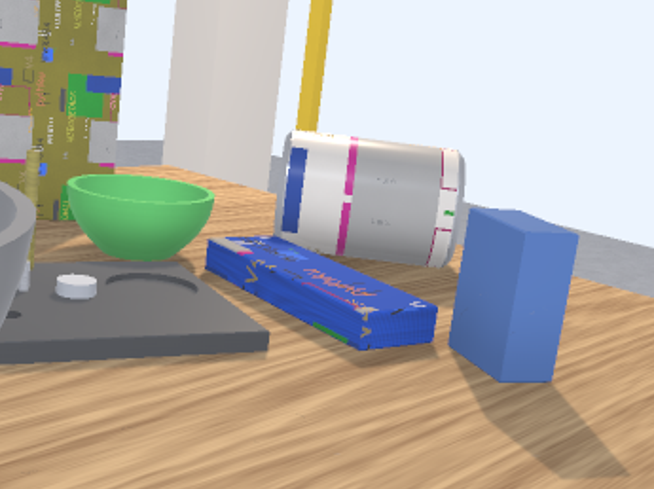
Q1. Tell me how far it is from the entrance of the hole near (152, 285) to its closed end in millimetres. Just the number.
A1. 3

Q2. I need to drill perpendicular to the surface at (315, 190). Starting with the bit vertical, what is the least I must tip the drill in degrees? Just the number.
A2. 78

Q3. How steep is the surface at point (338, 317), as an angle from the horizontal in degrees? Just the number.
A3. 90

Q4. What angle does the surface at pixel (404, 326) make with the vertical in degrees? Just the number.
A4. 0

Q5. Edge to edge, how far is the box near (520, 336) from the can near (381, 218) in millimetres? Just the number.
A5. 121

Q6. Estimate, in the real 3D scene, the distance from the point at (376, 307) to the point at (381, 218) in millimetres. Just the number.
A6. 146

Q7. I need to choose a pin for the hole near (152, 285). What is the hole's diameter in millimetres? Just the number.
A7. 45

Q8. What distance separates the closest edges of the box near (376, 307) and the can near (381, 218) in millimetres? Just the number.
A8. 21

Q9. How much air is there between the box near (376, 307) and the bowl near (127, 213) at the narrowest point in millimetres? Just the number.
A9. 10

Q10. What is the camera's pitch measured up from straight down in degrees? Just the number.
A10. 78

